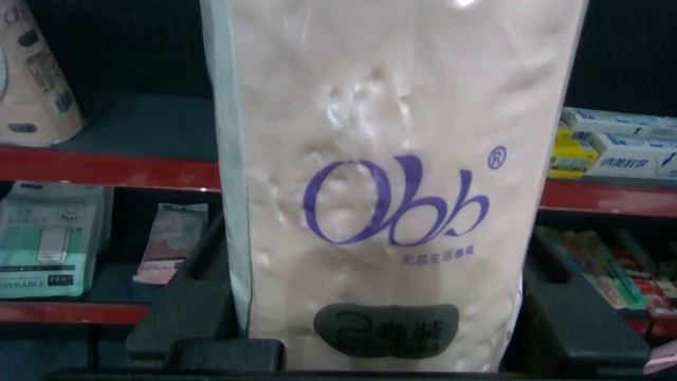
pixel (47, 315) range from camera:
70.2cm
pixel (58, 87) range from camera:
40.4cm
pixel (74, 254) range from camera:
70.7cm
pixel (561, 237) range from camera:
96.7cm
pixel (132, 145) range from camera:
44.0cm
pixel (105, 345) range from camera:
96.6cm
